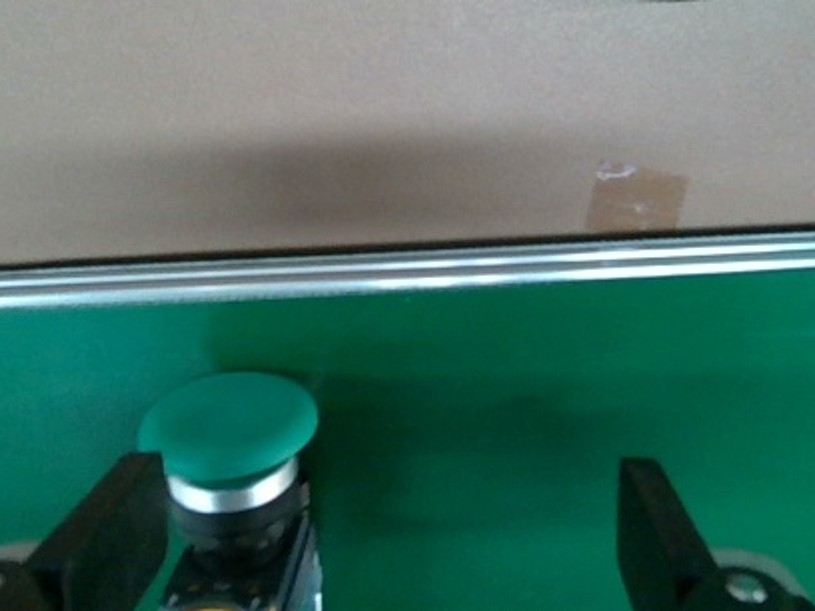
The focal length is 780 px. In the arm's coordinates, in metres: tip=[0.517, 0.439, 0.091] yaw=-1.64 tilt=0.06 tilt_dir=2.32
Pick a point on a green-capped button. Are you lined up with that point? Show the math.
Green-capped button: at (228, 436)
Where the gripper would land: (410, 420)
Error right in the image ≈ -0.041 m
Error up in the image ≈ 0.001 m
Image right, in the arm's axes = (cos(yaw), sin(yaw)) = (cos(-1.64), sin(-1.64)) = (-0.069, -0.998)
Image up, in the arm's axes = (-sin(yaw), cos(yaw)) = (0.998, -0.069)
Move = error right · image right + error up · image up = -0.041 · (-0.069, -0.998) + 0.001 · (0.998, -0.069) = (0.004, 0.041) m
Goal = tip + move = (0.517, 0.439) + (0.004, 0.041) = (0.521, 0.480) m
Length of the move = √(0.004² + 0.041²) = 0.041 m
Lined up (within 0.02 m)? 0.041 ≥ 0.02, so no
